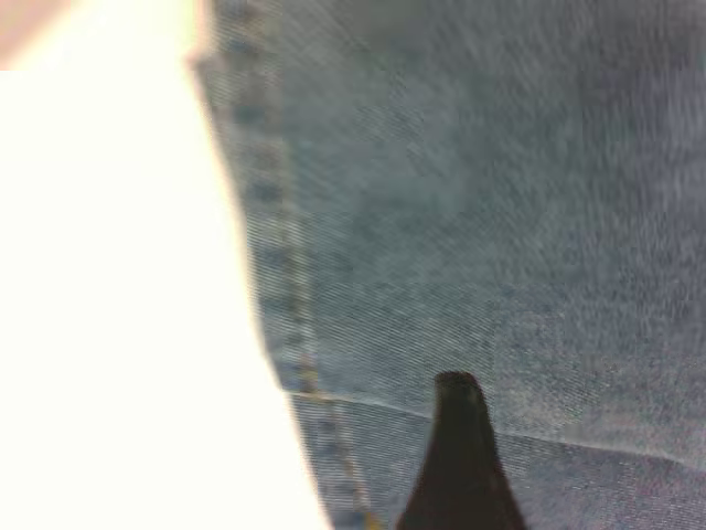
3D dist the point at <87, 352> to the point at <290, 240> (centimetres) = 9.2
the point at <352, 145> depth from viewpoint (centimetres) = 20.4
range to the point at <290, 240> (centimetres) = 21.5
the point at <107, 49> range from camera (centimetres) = 21.8
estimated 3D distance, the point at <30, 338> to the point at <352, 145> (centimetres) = 14.1
